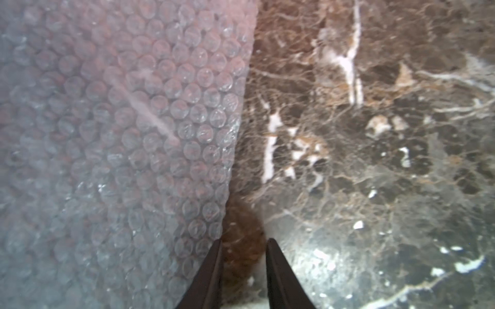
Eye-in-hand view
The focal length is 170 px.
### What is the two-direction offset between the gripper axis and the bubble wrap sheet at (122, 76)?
That's 6.7 centimetres to the left and 7.8 centimetres up.

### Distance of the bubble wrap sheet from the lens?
Estimated at 9.6 centimetres.

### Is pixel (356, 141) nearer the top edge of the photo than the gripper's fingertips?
Yes.

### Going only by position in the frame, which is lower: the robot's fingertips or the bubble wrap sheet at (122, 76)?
In the frame, the robot's fingertips appear lower than the bubble wrap sheet at (122, 76).

